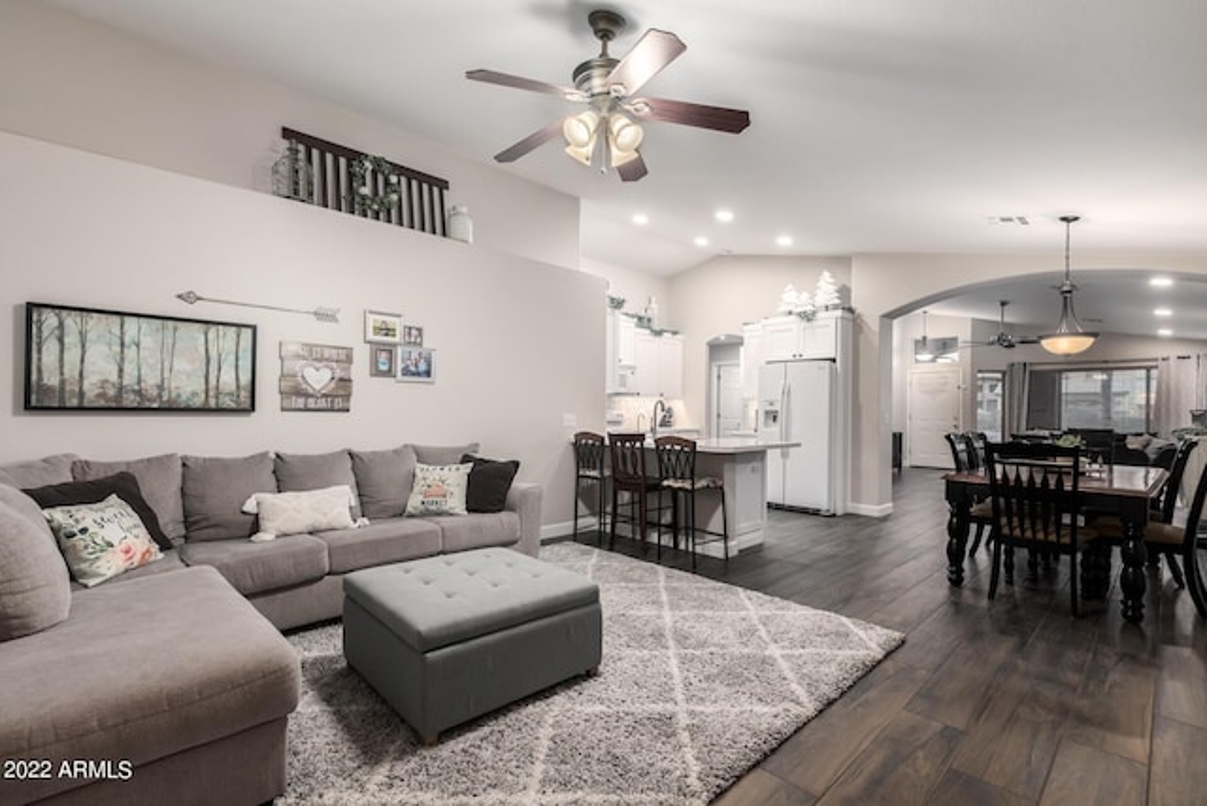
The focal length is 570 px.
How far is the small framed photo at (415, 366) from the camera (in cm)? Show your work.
Edges: (396, 364), (435, 364)
Physical span ≈ 29.1 cm
Span in the image = 435 - 396 = 39 px
Depth = focal length * physical span / span in the image = 570 * 29.1 / 39 = 425.3 cm
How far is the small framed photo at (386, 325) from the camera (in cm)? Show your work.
Edges: (364, 327), (403, 327)
Physical span ≈ 28.5 cm
Span in the image = 403 - 364 = 39 px
Depth = focal length * physical span / span in the image = 570 * 28.5 / 39 = 416.5 cm
